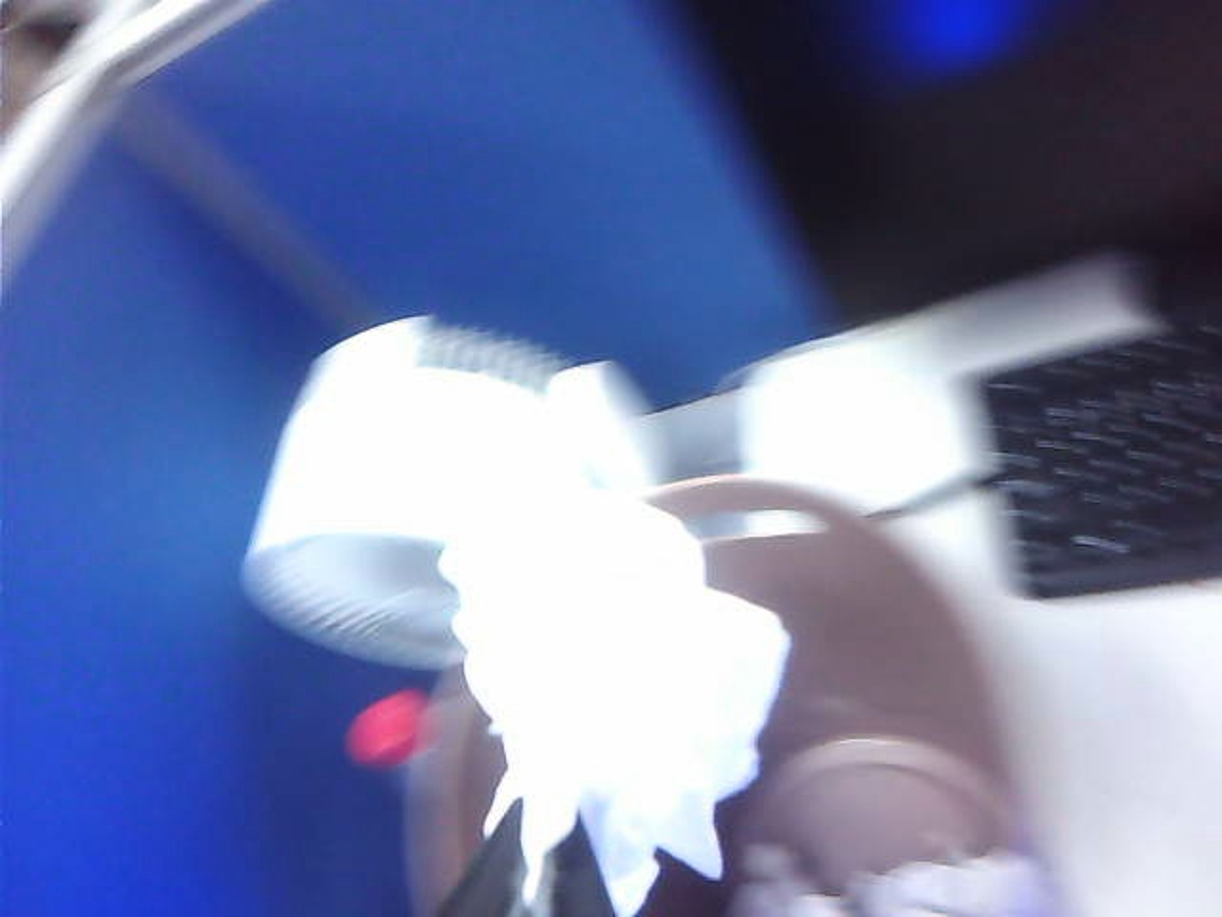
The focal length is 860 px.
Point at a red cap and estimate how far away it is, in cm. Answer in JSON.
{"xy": [388, 730], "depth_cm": 45.1}
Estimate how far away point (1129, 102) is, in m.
0.35
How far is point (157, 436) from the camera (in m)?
0.50
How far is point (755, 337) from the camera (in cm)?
70.0
